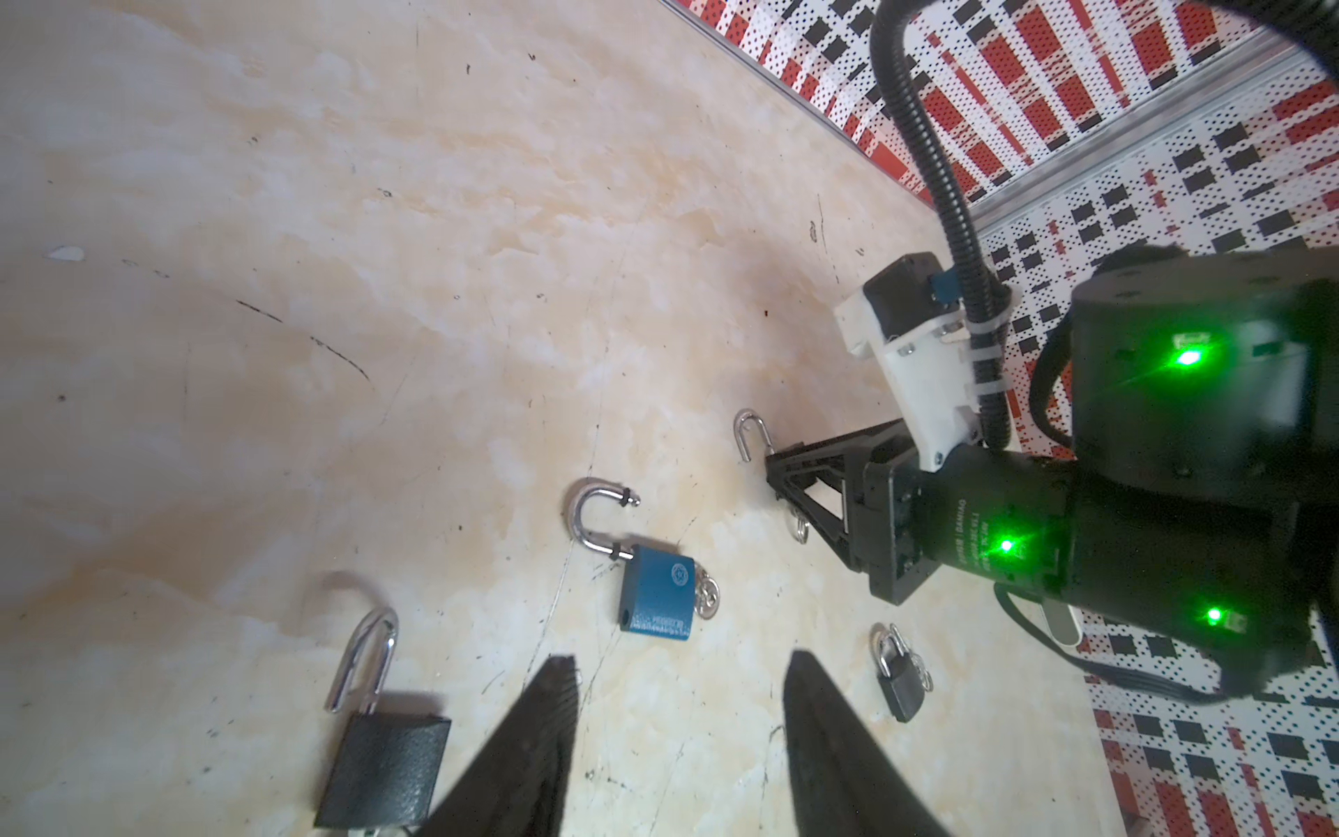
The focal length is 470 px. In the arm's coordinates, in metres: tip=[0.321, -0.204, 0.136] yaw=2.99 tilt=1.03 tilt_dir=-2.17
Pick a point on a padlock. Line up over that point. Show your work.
Padlock: at (388, 759)
Where the gripper would land: (491, 664)
Gap right in the image ≈ -0.032 m
Gap up in the image ≈ -0.025 m
Image right, in the arm's axes = (cos(yaw), sin(yaw)) = (cos(2.99), sin(2.99)) = (-0.989, 0.151)
Image up, in the arm's axes = (-sin(yaw), cos(yaw)) = (-0.151, -0.989)
Move = gap right × image right + gap up × image up = -0.032 × (-0.989, 0.151) + (-0.025) × (-0.151, -0.989) = (0.035, 0.020) m
Goal = tip + move = (0.321, -0.204) + (0.035, 0.020) = (0.356, -0.184) m
Distance to move = √(0.035² + 0.020²) = 0.040 m
Lined up before the move (within 0.02 m)? 0.040 ≥ 0.02, so no
